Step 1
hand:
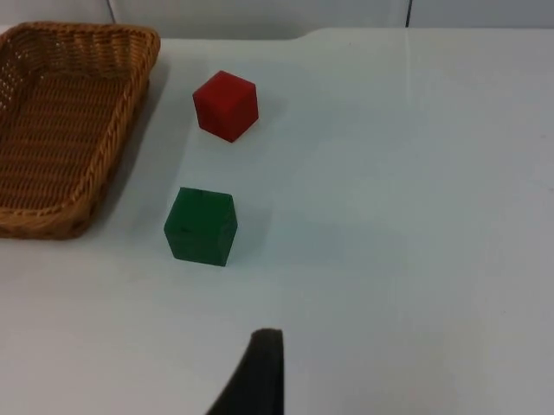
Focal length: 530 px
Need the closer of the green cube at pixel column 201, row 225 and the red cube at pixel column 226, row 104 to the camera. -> The green cube.
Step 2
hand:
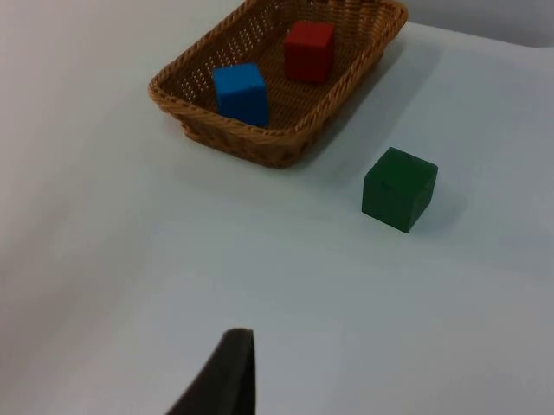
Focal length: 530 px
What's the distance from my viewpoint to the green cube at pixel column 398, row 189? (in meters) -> 0.464 m.
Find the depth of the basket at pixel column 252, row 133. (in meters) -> 0.500 m.
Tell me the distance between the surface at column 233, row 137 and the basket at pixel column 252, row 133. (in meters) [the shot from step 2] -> 0.036 m.
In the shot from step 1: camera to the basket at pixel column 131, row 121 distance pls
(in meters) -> 0.562 m.
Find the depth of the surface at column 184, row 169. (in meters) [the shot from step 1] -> 0.562 m.
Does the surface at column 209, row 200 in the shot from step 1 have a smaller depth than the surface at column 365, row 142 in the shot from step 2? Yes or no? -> Yes.
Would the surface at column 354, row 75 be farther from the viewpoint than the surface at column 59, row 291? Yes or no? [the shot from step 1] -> Yes.
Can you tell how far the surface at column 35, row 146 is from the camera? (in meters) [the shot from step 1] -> 0.580 m.
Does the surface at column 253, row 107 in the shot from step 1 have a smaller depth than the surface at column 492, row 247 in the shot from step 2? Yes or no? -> No.
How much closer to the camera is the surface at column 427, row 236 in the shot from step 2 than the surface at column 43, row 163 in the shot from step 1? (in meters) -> 0.075 m.
